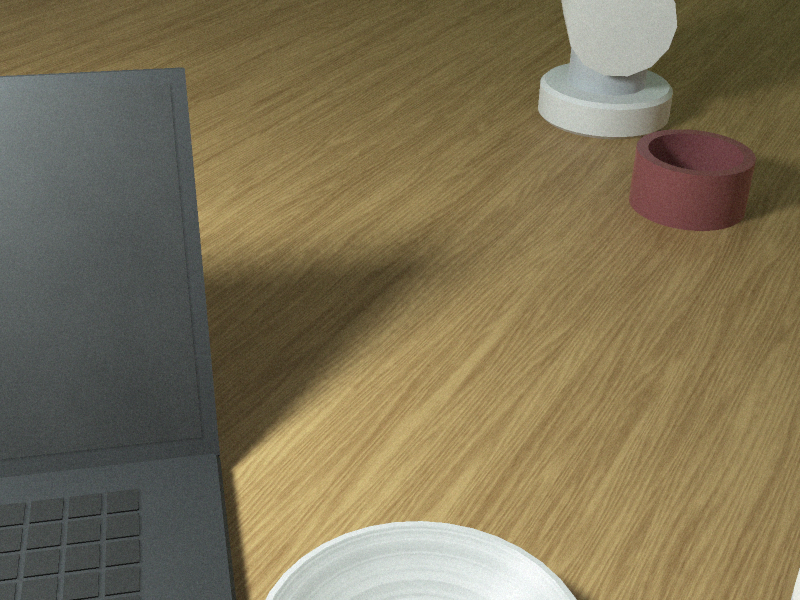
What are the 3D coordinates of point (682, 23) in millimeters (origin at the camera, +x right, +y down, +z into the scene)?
(350, -343, 1353)

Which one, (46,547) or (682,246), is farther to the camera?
(682,246)

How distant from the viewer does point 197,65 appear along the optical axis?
118.0 cm

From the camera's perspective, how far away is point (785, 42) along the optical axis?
129.7cm

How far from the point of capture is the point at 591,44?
3.254ft

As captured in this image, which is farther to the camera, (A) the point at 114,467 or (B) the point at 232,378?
(B) the point at 232,378

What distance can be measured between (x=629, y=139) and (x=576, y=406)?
1.433 ft

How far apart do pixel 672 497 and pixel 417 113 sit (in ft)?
1.89

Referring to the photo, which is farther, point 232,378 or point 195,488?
point 232,378

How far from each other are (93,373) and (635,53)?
2.012 feet

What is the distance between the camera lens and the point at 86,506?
0.56 metres

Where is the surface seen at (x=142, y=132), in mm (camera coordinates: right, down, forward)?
(-142, -92, 602)

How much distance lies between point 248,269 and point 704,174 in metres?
0.36

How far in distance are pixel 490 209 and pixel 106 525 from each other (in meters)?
0.45

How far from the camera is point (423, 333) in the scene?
0.73 meters

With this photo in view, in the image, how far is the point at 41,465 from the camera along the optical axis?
585 mm

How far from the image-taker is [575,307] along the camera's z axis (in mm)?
767

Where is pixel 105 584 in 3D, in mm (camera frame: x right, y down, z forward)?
(-139, 134, 516)

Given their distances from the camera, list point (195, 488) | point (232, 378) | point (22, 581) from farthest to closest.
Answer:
1. point (232, 378)
2. point (195, 488)
3. point (22, 581)

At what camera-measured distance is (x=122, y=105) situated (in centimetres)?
60.1

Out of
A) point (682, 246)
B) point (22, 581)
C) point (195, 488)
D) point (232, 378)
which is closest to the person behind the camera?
point (22, 581)

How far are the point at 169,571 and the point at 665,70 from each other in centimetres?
87.5

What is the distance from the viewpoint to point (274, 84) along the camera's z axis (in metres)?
1.14
